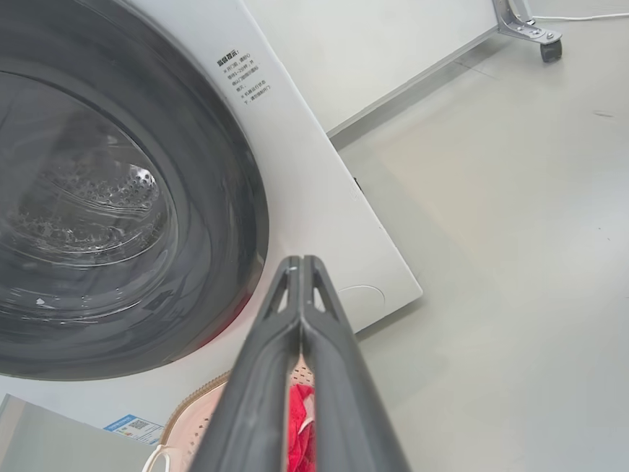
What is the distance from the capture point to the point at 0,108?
32.7cm

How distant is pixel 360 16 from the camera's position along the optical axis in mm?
863

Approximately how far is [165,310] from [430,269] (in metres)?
0.449

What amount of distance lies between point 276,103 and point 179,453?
50.7cm

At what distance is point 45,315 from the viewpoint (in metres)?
0.448

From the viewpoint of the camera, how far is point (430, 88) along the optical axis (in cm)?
105.4

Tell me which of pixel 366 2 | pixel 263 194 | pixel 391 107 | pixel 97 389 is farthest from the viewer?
pixel 391 107

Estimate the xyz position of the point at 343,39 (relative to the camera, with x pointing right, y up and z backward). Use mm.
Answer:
(69, 474, -884)

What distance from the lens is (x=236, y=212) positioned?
39.6 centimetres

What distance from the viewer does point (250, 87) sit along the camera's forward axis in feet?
1.170

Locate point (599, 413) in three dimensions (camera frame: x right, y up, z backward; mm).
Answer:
(322, -201, -379)

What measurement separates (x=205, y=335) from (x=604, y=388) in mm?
495

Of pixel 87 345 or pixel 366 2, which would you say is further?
pixel 366 2

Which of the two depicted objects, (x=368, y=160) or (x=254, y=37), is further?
(x=368, y=160)

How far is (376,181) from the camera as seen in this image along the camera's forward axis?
0.912 metres

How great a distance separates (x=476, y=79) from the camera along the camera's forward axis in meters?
0.975

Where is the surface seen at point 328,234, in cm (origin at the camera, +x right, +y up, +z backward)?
(1.8, 0.2, -47.4)

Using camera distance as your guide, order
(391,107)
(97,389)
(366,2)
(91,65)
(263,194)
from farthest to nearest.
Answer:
(391,107) > (366,2) > (97,389) > (263,194) > (91,65)

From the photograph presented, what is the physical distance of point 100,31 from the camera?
28.5 cm

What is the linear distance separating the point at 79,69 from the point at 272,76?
16.6cm

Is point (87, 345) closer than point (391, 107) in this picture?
Yes

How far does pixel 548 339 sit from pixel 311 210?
0.359m

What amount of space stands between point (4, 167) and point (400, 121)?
0.920 m
